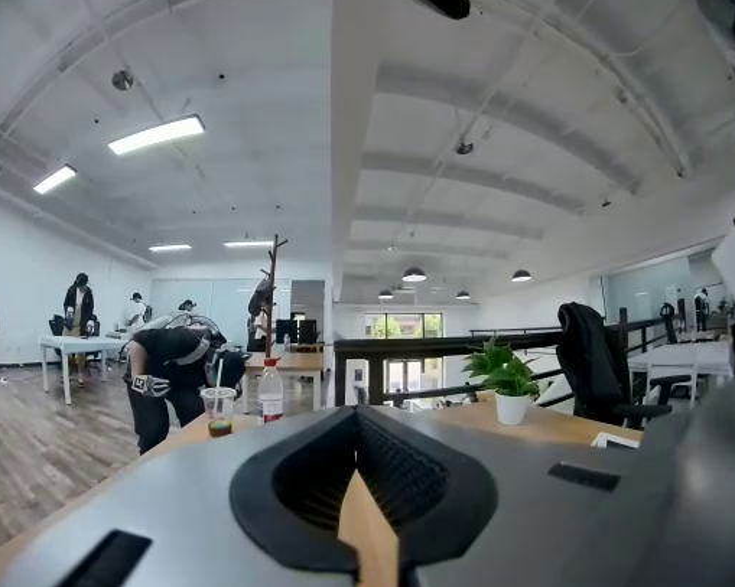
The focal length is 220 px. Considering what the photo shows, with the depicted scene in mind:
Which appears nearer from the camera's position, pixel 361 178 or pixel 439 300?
pixel 361 178

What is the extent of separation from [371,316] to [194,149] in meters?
6.255

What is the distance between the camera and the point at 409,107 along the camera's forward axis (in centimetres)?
238.5

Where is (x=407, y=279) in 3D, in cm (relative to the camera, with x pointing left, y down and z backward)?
(-91.7, -33.1, -491.0)

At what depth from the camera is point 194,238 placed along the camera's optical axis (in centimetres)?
531.9

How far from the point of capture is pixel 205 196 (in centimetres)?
378.1

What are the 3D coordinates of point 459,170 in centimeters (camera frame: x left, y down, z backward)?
(-170.8, -226.1, -360.0)

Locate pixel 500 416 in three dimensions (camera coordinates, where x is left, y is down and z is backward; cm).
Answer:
(-42.7, 38.4, -58.0)

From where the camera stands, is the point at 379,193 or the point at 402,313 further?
the point at 402,313

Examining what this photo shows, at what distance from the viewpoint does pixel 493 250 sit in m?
6.667

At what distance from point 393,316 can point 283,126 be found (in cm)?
599.7

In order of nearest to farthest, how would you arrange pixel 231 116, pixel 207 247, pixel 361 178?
pixel 231 116 → pixel 361 178 → pixel 207 247

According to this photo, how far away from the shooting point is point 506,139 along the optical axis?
272.4 centimetres

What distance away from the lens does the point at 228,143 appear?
2608 mm

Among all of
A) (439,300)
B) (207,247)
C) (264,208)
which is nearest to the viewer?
(264,208)

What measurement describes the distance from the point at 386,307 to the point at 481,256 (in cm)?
352.7

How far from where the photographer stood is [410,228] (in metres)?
5.532

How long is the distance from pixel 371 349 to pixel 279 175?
12.900ft

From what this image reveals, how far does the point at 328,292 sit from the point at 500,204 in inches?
194.07

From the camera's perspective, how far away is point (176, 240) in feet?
16.190

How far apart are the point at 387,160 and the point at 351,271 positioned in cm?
406.8

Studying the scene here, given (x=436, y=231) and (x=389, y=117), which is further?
(x=436, y=231)

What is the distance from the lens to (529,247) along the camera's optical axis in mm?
6029
